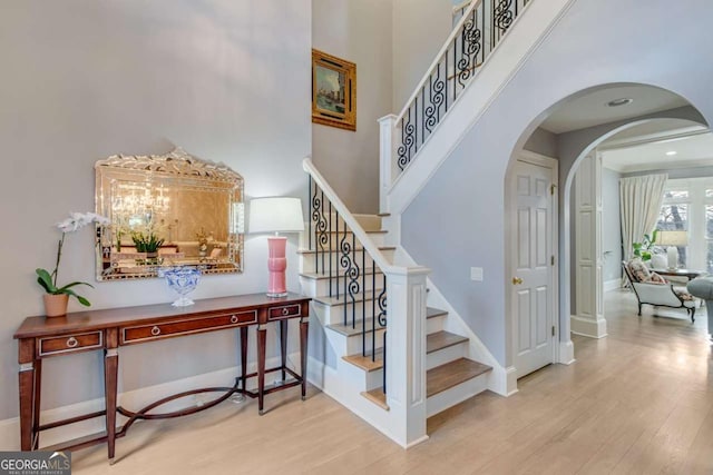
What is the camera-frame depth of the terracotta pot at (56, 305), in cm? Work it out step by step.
Edges: (43, 299), (69, 299)
Physical size parallel to the image plane: about 17.2 cm
Size in pixels = 69 - 43 = 26 px
Focal length: about 350 px
Distance from the camera = focal length * physical size / size in pixels = 350 * 17.2 / 26 = 231.5 cm
